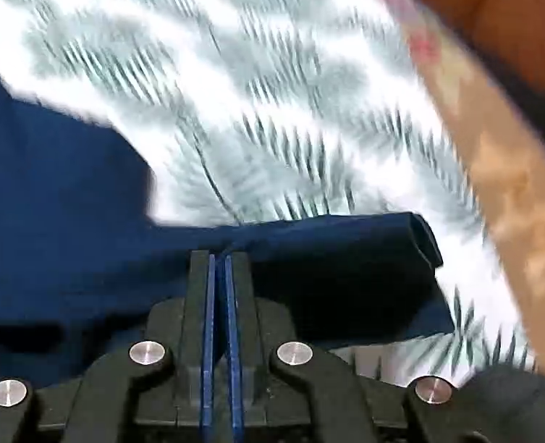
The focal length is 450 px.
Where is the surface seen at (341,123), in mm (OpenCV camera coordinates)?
(62, -85, 386)

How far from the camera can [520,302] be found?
28.2 cm

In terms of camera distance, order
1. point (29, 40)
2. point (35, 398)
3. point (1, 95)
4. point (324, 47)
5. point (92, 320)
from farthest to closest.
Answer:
point (324, 47), point (29, 40), point (1, 95), point (92, 320), point (35, 398)

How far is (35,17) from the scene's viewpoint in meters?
0.40

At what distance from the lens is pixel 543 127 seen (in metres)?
0.42

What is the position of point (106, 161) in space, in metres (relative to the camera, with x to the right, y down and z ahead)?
(-0.107, -0.037, 0.272)

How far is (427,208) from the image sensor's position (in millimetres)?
333

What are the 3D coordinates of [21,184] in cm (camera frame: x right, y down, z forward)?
(-15.5, -1.9, 24.7)

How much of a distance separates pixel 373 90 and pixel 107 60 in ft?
0.86

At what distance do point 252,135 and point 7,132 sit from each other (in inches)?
7.35

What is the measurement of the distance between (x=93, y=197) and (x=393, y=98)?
303 millimetres

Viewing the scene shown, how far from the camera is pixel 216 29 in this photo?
464 millimetres

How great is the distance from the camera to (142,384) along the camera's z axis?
0.239 feet

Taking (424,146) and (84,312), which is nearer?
(84,312)

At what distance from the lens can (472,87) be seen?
1.458ft

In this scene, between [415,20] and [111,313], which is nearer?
[111,313]

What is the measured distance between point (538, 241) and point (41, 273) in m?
0.35

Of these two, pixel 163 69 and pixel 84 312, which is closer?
pixel 84 312

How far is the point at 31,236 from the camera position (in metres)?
0.22

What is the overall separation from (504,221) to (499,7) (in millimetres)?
567

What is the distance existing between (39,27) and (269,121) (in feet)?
0.88

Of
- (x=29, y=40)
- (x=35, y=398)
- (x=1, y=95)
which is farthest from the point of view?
(x=29, y=40)

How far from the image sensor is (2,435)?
0.06 metres
